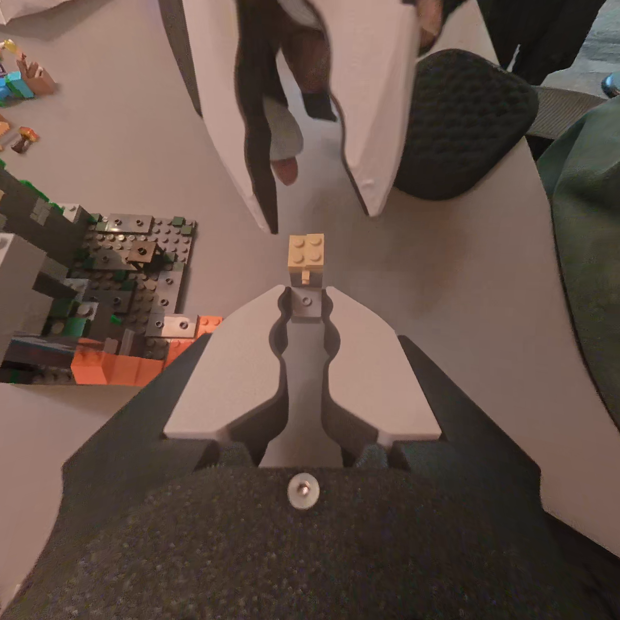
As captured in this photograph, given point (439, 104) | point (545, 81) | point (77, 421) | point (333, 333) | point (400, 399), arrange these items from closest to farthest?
point (400, 399) < point (333, 333) < point (77, 421) < point (439, 104) < point (545, 81)

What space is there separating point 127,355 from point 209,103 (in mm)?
141

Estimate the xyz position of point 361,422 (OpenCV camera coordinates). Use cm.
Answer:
(1.3, 2.8, 6.6)

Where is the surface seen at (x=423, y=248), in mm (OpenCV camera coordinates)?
(91, -49, 213)

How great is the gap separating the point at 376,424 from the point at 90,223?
9.92 inches

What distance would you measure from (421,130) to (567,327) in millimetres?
195

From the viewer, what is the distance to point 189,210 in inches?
8.55

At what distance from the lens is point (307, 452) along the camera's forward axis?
0.161 metres

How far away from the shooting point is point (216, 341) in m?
0.089

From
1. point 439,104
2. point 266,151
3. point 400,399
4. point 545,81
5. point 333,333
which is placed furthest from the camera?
point 545,81

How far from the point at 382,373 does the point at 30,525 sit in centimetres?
21.0

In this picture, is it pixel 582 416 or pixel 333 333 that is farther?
pixel 582 416

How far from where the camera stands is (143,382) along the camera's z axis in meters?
0.158

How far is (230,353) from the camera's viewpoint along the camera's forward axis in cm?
8.5

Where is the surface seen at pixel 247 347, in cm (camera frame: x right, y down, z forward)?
(-2.1, 1.2, 8.7)

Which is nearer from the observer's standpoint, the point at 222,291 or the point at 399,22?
the point at 399,22

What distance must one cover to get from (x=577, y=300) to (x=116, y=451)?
0.267 metres

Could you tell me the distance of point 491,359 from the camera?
18.5 centimetres

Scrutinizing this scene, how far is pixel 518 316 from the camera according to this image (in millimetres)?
196

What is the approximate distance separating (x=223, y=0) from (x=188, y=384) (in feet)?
0.431

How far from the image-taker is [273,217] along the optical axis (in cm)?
12.7

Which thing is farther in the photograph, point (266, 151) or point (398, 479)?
point (266, 151)

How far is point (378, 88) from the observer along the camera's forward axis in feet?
0.264
